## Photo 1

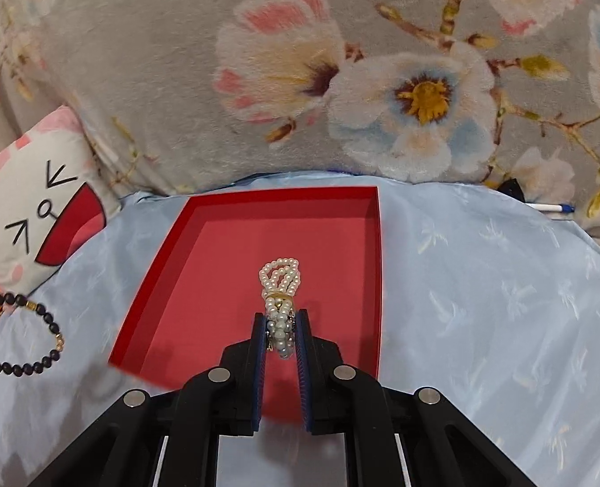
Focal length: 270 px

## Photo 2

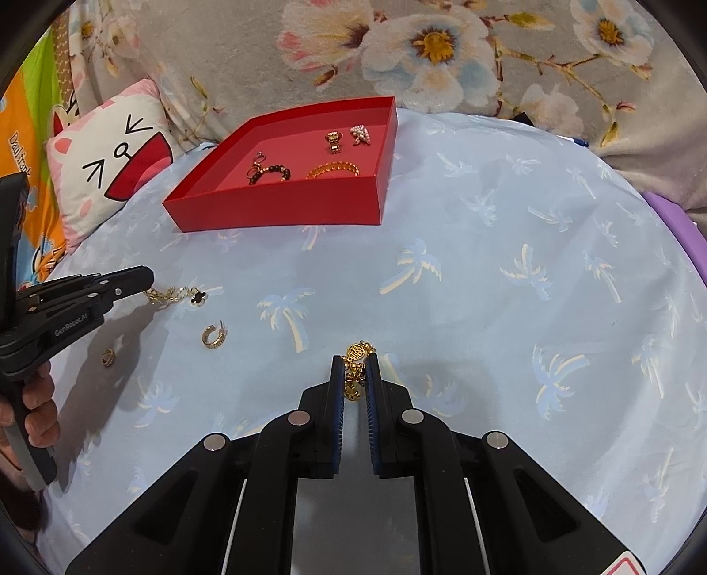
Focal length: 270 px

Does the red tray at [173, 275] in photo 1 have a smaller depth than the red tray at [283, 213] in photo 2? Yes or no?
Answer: no
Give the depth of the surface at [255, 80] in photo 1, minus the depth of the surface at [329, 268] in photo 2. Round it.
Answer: 10 centimeters
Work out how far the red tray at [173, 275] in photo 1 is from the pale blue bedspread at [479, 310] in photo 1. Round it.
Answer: 35 centimeters
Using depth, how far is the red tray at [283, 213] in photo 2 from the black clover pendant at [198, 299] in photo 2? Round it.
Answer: 11 centimeters
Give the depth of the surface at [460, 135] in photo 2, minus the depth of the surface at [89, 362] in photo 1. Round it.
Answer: 5 centimeters
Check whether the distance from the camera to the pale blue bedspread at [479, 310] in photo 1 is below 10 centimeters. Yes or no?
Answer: no
